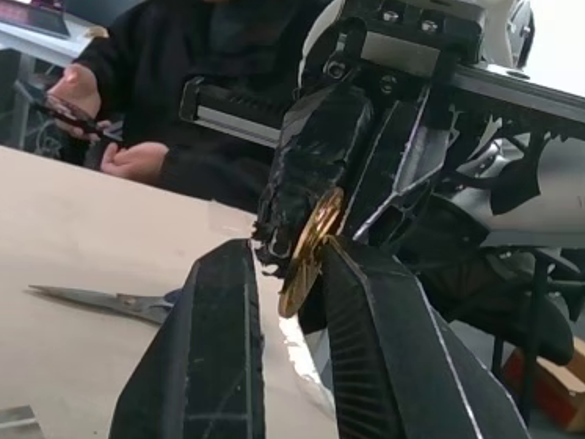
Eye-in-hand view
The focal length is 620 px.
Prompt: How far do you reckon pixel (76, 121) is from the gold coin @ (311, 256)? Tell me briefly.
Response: Roughly 33.8 inches in a straight line.

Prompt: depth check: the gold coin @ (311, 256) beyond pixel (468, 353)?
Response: yes

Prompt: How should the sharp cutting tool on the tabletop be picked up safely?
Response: Grasp it by the handle end and keep the pointed blades closed and facing away from people.

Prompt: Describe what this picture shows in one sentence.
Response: A black gripper holds a shiny gold disc on its edge above a pale tabletop, with other robot hardware nearby and a person in dark clothing sitting across the table.

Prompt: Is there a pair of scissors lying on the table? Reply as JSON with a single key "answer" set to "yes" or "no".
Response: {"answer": "yes"}

